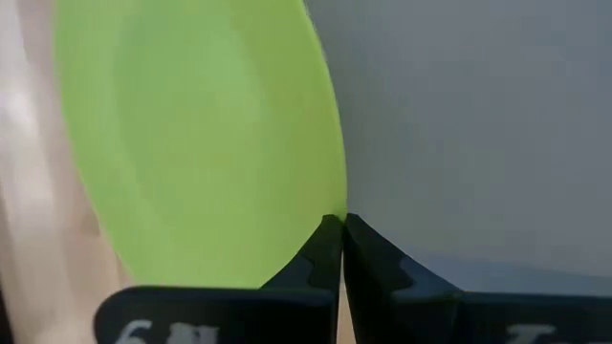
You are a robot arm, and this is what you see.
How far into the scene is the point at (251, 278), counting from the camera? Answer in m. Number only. 0.164
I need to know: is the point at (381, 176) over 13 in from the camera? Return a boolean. false
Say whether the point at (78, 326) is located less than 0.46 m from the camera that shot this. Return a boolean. true
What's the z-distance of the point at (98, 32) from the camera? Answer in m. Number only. 0.183
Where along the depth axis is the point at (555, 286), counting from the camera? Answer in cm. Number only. 17.7
